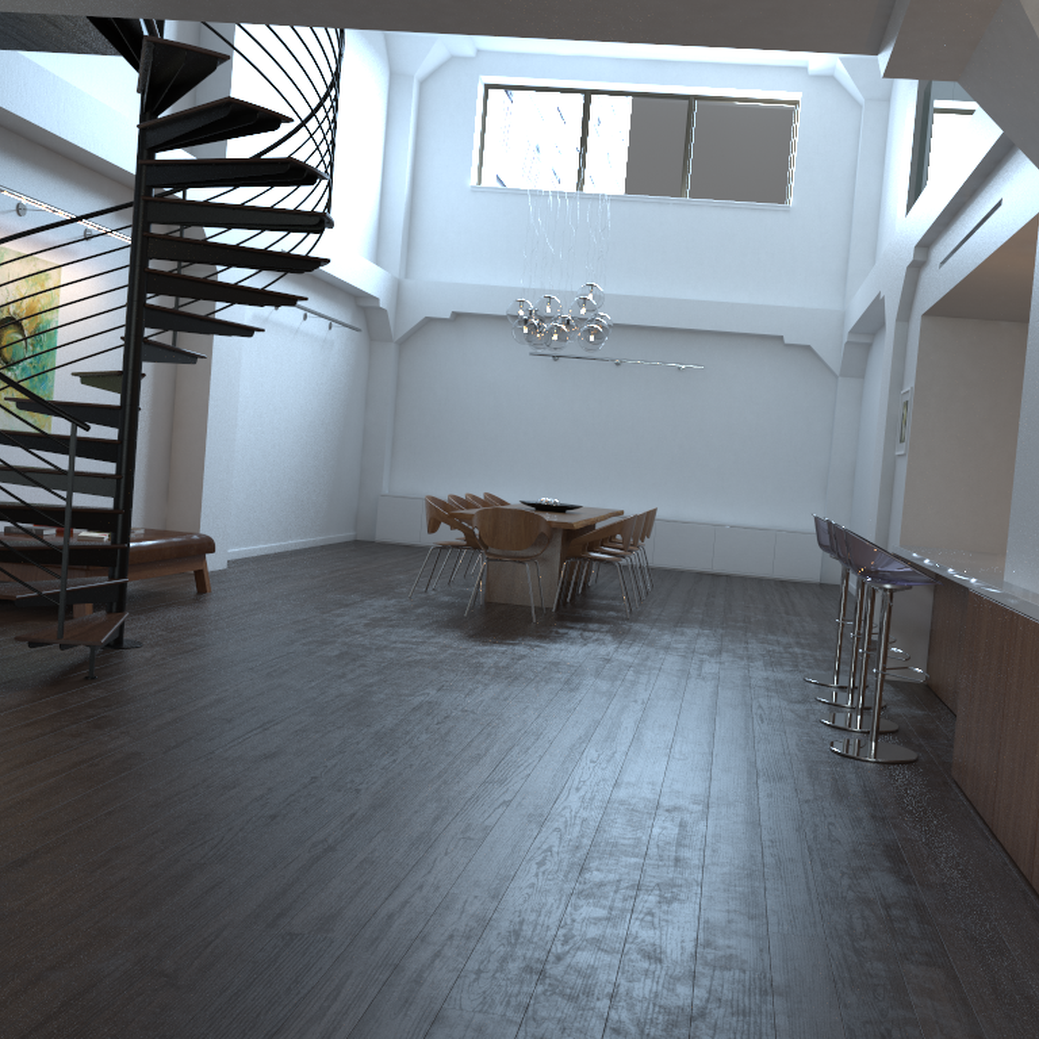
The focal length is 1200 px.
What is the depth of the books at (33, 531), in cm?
777.1
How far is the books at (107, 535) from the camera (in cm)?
809.3
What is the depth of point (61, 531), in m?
8.065
